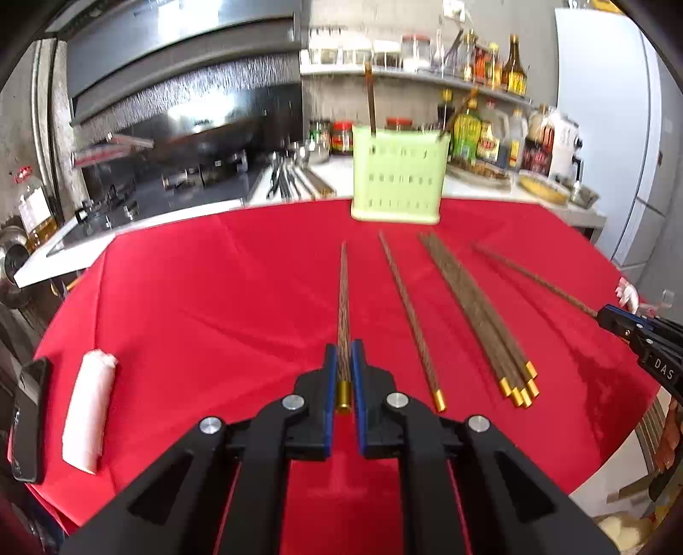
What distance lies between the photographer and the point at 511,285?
27.0cm

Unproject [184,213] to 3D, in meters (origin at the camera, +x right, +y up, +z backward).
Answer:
(-0.310, 0.147, -0.441)

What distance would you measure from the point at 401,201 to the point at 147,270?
0.386 m

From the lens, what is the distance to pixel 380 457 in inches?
2.58

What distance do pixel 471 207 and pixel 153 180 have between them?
0.993 metres

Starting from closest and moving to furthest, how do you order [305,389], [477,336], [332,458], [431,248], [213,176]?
[305,389] → [332,458] → [477,336] → [431,248] → [213,176]

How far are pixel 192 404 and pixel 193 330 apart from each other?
0.081m

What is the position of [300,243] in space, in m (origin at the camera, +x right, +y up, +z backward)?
(-0.053, 0.058, -0.339)

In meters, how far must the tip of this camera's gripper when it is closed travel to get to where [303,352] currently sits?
0.087

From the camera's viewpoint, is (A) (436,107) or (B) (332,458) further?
(A) (436,107)

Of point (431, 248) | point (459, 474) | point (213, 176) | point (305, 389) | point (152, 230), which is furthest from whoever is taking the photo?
point (213, 176)

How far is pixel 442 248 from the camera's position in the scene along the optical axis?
32.1 cm

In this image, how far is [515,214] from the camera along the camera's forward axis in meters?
0.435

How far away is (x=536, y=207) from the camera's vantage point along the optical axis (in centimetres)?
48.2

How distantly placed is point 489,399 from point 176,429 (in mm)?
241

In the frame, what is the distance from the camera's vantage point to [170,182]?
544 mm

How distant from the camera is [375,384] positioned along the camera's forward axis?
0.294ft

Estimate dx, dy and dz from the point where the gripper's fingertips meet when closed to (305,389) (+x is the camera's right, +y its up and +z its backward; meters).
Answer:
(-0.013, -0.002, 0.042)

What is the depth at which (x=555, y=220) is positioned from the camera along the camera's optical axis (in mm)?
435

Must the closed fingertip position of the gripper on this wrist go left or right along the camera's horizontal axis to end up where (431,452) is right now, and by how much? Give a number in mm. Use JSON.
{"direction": "right", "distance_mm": 24}

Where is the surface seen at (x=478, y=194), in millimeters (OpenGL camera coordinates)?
(314, 212, -516)

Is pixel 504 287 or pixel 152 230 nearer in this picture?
pixel 504 287

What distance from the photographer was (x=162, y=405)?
16.2 centimetres

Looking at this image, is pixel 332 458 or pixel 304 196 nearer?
pixel 332 458

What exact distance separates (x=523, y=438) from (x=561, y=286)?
239mm

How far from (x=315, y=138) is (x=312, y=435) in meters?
0.812

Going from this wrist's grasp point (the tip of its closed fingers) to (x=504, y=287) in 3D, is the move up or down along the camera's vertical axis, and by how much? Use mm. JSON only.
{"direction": "up", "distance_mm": 36}
